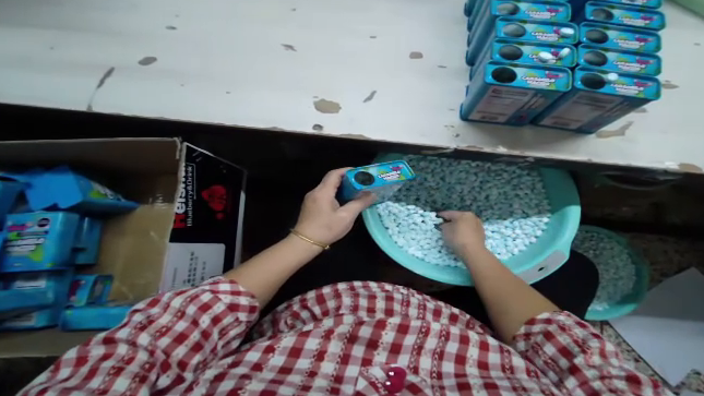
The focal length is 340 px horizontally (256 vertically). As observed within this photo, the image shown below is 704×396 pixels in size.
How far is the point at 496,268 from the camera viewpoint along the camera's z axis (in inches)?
15.53

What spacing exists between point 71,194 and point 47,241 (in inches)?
3.38

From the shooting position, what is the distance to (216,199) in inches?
19.26

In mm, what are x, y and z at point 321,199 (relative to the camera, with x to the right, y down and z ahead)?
(-31, 2, 370)

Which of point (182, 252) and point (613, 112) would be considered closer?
point (613, 112)

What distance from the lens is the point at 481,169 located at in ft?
1.762

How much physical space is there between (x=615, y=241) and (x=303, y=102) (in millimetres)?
979

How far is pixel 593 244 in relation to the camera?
2.900 feet

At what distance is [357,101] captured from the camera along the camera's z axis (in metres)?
0.410

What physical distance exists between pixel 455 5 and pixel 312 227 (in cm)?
44.1

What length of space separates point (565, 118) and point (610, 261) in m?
0.775

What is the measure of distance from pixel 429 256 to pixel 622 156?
0.306m

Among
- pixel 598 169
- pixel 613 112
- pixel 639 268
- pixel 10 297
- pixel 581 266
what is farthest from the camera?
pixel 639 268

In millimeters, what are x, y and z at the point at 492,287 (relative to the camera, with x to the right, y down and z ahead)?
(156, 130, 373)

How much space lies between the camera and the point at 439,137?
0.392 m

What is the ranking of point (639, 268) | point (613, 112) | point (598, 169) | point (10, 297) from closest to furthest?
point (613, 112) < point (598, 169) < point (10, 297) < point (639, 268)

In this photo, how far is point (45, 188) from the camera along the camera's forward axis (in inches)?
20.45

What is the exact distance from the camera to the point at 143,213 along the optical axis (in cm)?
59.6

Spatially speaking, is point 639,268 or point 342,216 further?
point 639,268

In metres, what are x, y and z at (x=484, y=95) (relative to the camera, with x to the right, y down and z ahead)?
(0.135, -0.137, 0.326)

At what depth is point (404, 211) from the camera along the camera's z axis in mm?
534

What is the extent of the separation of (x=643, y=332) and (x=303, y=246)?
3.768 feet
